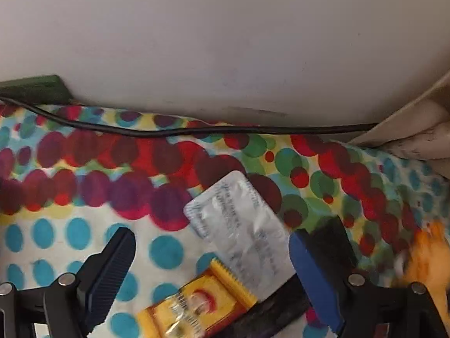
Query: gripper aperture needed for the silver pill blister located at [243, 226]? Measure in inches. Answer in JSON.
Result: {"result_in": 1.8}
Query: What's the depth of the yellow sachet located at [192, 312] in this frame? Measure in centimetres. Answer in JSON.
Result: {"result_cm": 12.7}
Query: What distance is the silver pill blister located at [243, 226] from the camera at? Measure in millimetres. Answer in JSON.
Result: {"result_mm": 146}
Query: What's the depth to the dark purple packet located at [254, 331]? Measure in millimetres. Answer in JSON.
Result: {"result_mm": 125}
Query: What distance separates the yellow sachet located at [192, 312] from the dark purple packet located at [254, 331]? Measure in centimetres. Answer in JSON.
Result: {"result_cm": 4.3}
